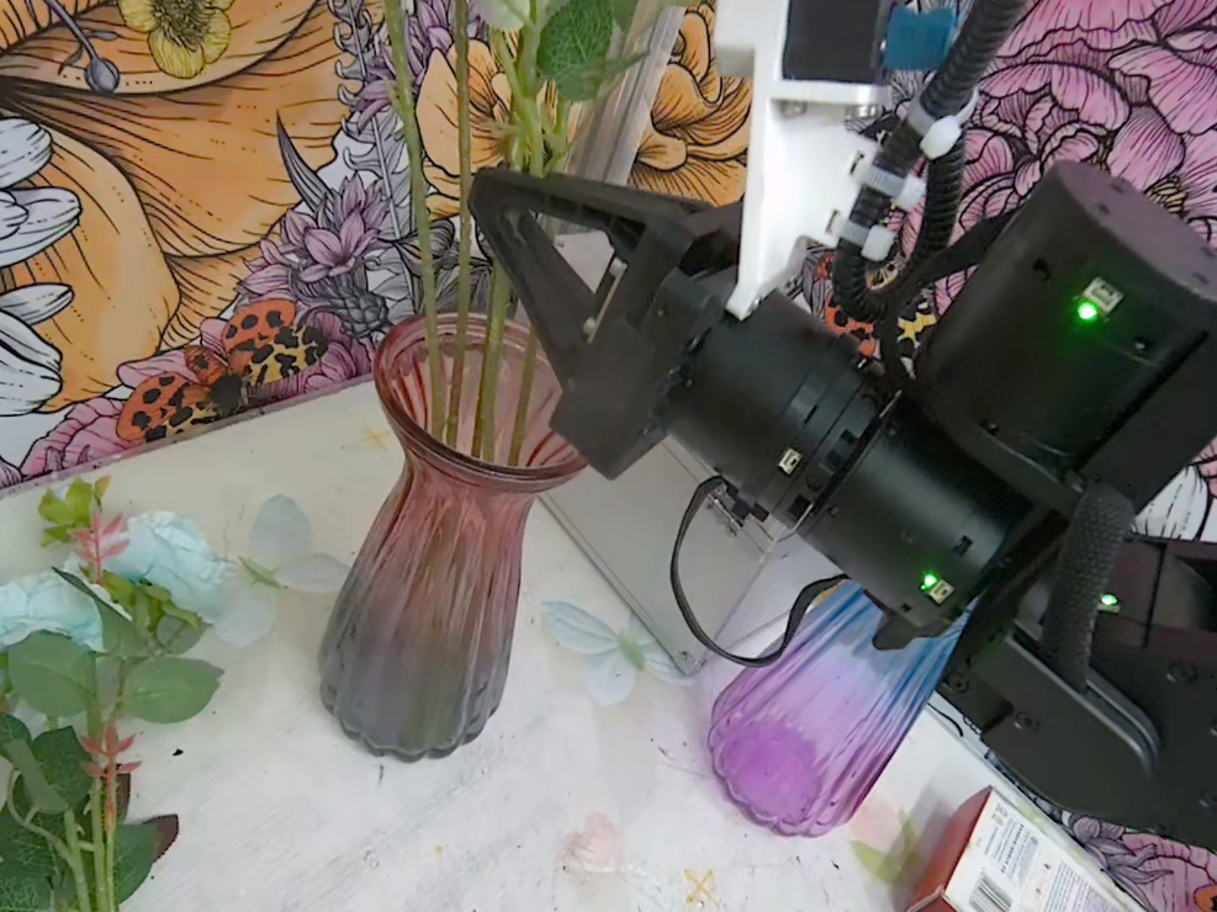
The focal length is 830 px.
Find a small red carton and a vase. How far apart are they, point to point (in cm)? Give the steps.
Small red carton: pixel (1021, 901), depth ≈ 49.8 cm
Vase: pixel (429, 558), depth ≈ 37.6 cm
Gap across the image ≈ 37.9 cm
Depth gap = 49.8 - 37.6 = 12.2 cm
Distance = √(gap across the image² + depth gap²) = √(37.9² + 12.2²) = 39.8 cm
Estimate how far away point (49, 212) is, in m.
0.426
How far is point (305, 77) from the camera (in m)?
0.485
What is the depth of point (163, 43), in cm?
41.7
